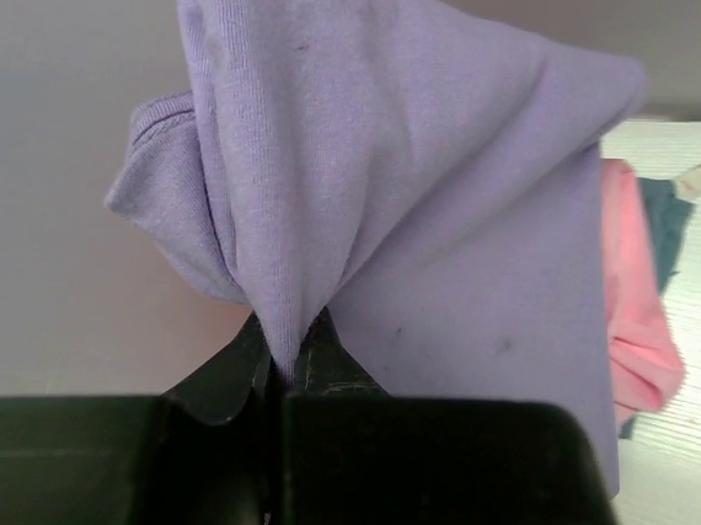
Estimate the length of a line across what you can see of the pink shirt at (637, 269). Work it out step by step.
Physical size: about 14.2 cm
Endpoints: (627, 165), (651, 411)
Size in pixels = sqrt((651 - 627)^2 + (411 - 165)^2) = 247 px
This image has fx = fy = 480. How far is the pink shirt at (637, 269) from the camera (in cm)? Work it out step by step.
Distance from the camera = focal length * physical size / size in pixels = 480 * 14.2 / 247 = 27.6 cm
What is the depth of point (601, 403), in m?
0.21
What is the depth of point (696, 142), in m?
0.36
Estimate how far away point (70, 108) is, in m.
0.29
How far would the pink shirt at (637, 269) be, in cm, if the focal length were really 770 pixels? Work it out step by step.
Distance from the camera = focal length * physical size / size in pixels = 770 * 14.2 / 247 = 44.3 cm
